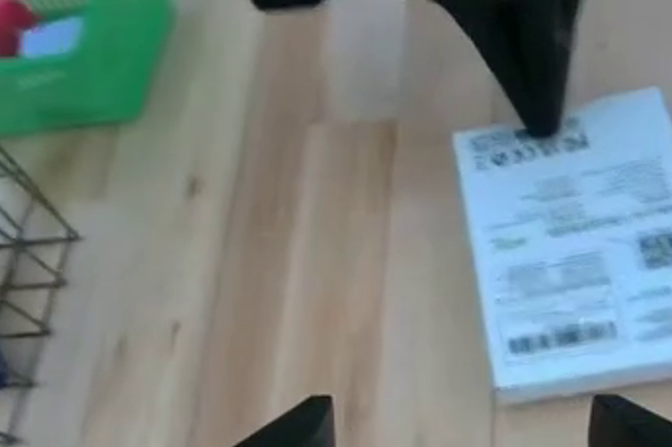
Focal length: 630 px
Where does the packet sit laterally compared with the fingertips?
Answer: right: 6.2cm
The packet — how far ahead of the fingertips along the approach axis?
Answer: 14.1cm
